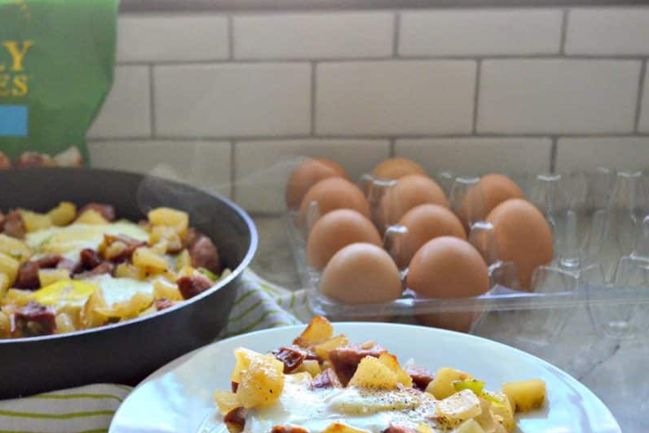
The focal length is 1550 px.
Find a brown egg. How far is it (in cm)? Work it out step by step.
Location: (448, 278)
Edge pixels: (442, 237), (455, 329)
Apparent size = √((455 − 442)² + (329 − 237)²) = 93 px
True size ≈ 5.2 cm
Distance from the camera = focal length × true size / apparent size = 1550 × 5.2 / 93 = 86.7 cm
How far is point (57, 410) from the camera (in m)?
0.776
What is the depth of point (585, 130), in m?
1.062
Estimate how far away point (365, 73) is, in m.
1.055
